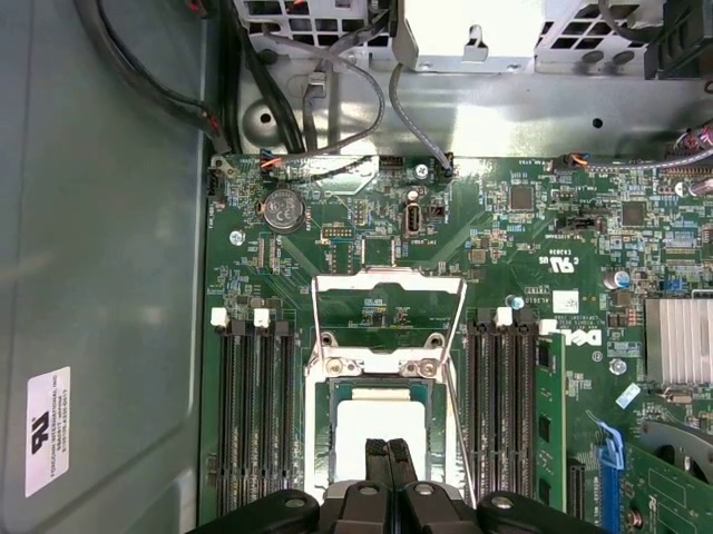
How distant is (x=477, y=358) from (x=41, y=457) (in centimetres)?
17.7

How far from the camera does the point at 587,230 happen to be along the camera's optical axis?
0.226 metres

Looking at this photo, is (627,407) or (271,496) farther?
(627,407)

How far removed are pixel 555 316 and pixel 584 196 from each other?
0.064 metres

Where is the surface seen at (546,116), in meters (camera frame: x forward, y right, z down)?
(0.243, 0.106, -0.087)

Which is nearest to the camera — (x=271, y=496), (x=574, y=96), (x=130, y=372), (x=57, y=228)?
(x=271, y=496)

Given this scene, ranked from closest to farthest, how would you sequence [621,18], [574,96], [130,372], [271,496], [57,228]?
[271,496]
[57,228]
[130,372]
[621,18]
[574,96]

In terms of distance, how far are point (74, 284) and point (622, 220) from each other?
24.2 cm

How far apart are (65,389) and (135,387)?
1.59 inches

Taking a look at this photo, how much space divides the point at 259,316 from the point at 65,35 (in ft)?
0.414

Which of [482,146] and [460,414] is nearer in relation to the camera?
[460,414]

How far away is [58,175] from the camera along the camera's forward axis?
0.120 m

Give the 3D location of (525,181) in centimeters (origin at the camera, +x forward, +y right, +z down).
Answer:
(22.7, 8.8, -4.7)

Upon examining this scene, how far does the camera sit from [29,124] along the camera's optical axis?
0.360 feet

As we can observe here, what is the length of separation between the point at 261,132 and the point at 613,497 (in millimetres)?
259

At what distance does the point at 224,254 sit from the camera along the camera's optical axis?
0.226 meters

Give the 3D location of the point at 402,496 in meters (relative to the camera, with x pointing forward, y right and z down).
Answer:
(0.105, 0.011, 0.053)

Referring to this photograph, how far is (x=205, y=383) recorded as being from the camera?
221 mm

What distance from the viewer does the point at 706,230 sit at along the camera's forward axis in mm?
225

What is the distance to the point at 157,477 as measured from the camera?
180 mm

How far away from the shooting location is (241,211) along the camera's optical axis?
0.227 metres

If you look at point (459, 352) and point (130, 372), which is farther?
point (459, 352)

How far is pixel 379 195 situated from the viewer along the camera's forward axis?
22.7cm
